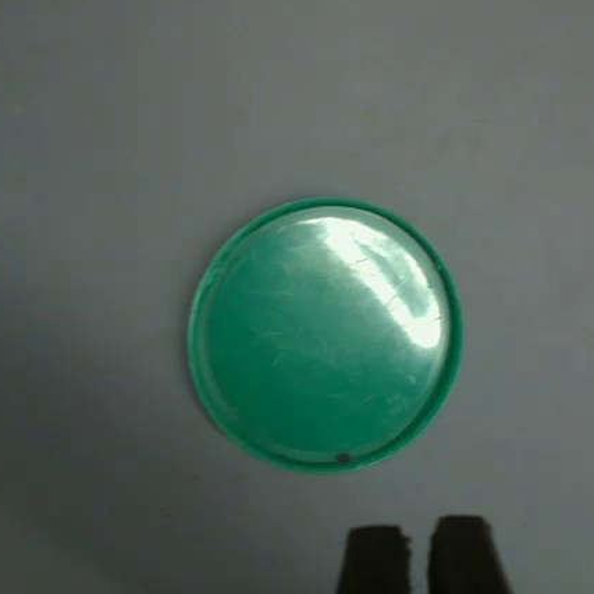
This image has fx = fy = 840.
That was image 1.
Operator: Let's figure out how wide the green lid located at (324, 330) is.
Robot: ~8.9 cm.
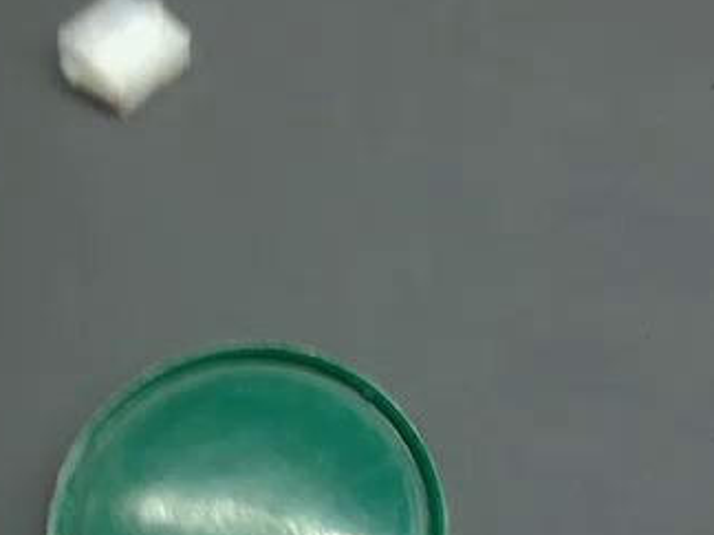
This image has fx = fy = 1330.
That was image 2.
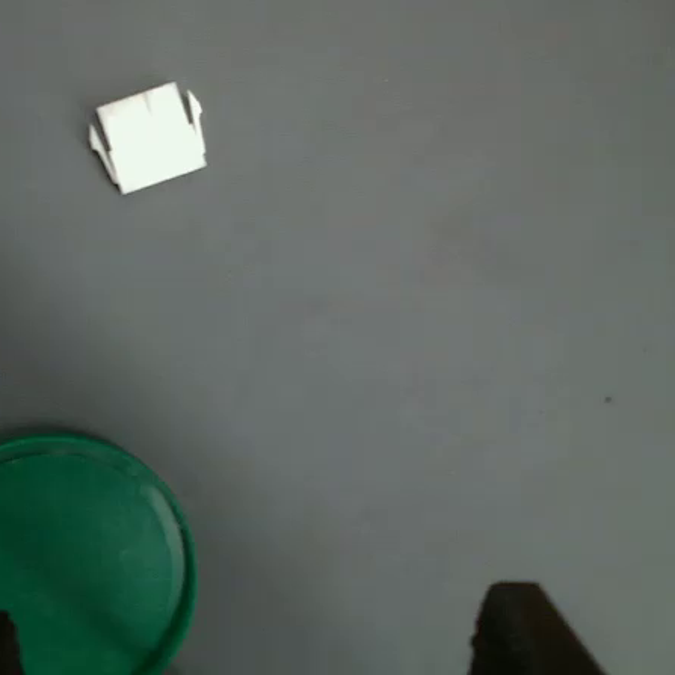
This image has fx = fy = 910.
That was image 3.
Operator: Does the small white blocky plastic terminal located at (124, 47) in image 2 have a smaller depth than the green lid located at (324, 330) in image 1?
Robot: No.
